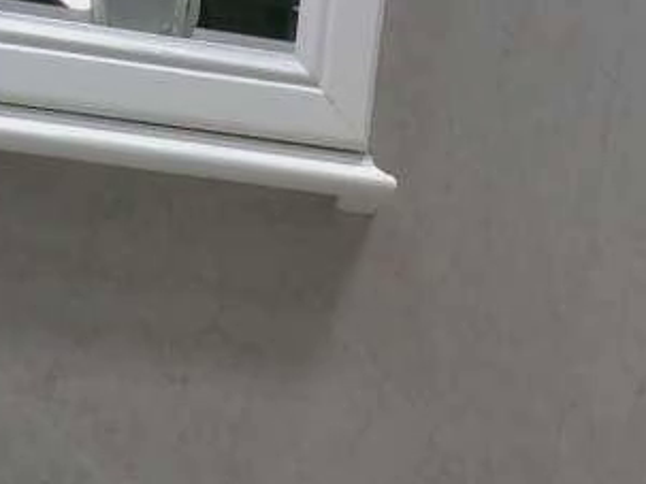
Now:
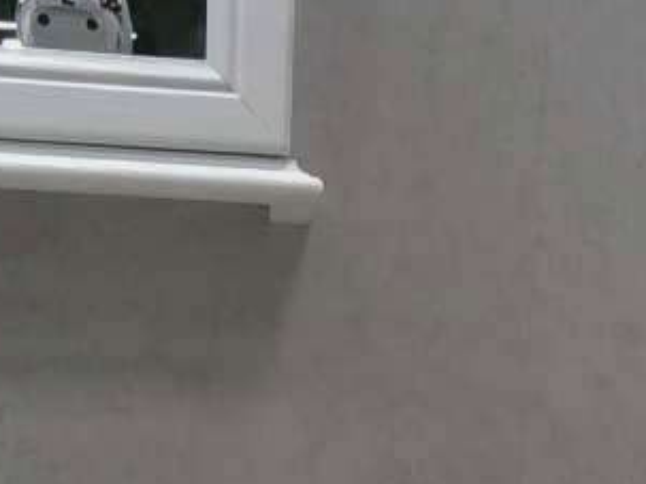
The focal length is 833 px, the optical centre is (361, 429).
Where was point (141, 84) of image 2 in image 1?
[229, 72]
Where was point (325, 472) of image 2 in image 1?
[368, 453]
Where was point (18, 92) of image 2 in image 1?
[114, 72]
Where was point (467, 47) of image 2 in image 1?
[541, 53]
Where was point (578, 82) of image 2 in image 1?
out of view
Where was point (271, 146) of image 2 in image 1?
[350, 141]
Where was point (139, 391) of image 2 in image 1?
[198, 362]
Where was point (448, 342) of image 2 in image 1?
[497, 338]
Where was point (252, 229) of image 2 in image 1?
[318, 215]
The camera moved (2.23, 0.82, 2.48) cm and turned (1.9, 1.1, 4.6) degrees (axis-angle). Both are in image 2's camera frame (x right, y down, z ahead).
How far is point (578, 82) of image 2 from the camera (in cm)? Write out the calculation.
In image 1: out of view, so can't triangulate
Depth ~ 59.4 cm
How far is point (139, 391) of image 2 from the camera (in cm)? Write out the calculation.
In image 1: (198, 362)
Lens distortion: small
Without the rotation = (198, 362) rotated by (-1.9, -1.1, -4.6) degrees = (178, 403)
Disparity in x = 178 - 139 = 39 px
Pixels from centre = 178 - 361 = -183 px
Depth = (focal length * move right - pixels from centre * move ahead) / disparity = (833 * 2.23 - (-183) * 2.48) / 39 = (1857.59 - (-453.84)) / 39 = 2311.43 / 39 = 59.3 cm
